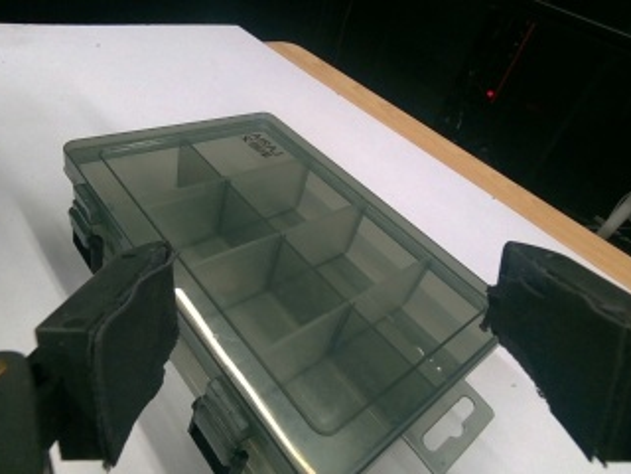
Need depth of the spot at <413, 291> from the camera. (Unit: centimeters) 20.7 centimeters from the camera.
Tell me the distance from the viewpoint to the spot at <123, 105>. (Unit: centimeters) Its depth is about 33.9 centimeters.
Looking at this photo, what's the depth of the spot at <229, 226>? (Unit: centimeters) The camera is 23.9 centimeters from the spot at <229, 226>.
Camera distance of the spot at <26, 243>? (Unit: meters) Around 0.213 meters.
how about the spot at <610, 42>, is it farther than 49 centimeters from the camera yes
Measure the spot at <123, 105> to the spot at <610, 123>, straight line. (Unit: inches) Close to 65.1 inches.
